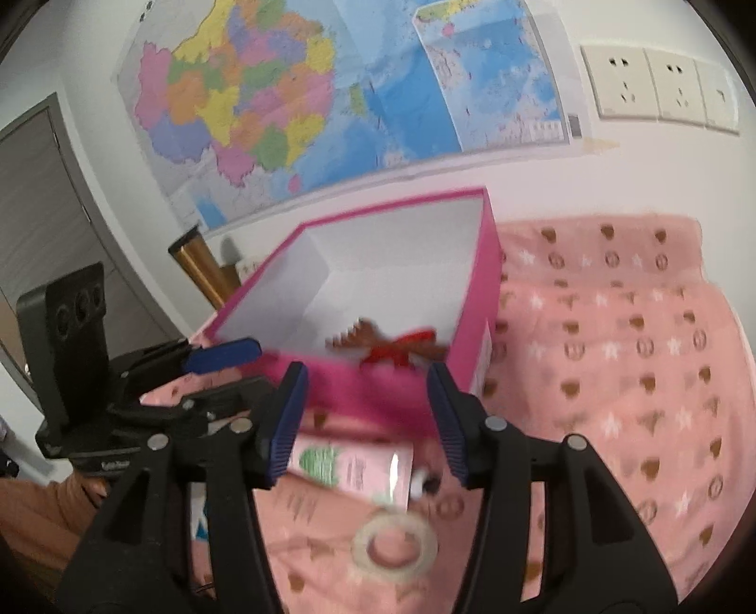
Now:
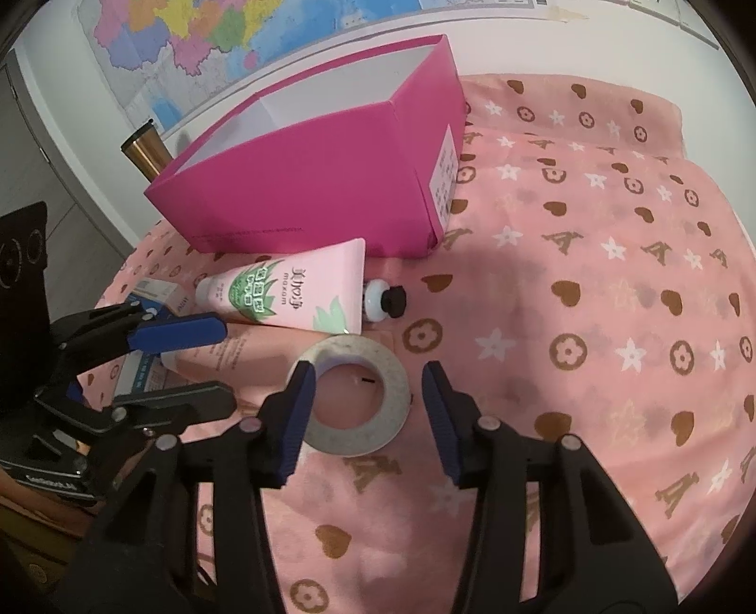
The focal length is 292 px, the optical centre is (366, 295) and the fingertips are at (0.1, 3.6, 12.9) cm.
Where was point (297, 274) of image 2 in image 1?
[359, 462]
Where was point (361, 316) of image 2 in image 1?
[407, 498]
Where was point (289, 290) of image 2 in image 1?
[353, 473]
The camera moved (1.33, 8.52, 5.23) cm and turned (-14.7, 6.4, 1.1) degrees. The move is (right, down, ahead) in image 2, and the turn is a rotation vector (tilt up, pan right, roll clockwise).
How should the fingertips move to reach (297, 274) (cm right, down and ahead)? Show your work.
Match in image 1: (359, 462)
Lens distortion: too large to triangulate
Estimated depth ≈ 16.1 cm
Right of the camera = (x - centre x) * depth / focal length = (297 - 366) * 16.1 / 292 = -3.8 cm
Down from the camera = (y - centre y) * depth / focal length = (274 - 295) * 16.1 / 292 = -1.2 cm
From the fingertips = (right, down, depth) - fingertips = (-3.8, -1.2, 16.1) - (0.1, 3.6, 12.9) = (-3.9, -4.8, 3.2) cm
Between the fingers? no
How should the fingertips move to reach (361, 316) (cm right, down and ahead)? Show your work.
Match in image 1: (407, 498)
Lens distortion: too large to triangulate
Estimated depth ≈ 14.8 cm
Right of the camera = (x - centre x) * depth / focal length = (361 - 366) * 14.8 / 292 = -0.3 cm
Down from the camera = (y - centre y) * depth / focal length = (316 - 295) * 14.8 / 292 = 1.1 cm
From the fingertips = (right, down, depth) - fingertips = (-0.3, 1.1, 14.8) - (0.1, 3.6, 12.9) = (-0.4, -2.5, 1.9) cm
Between the fingers? no
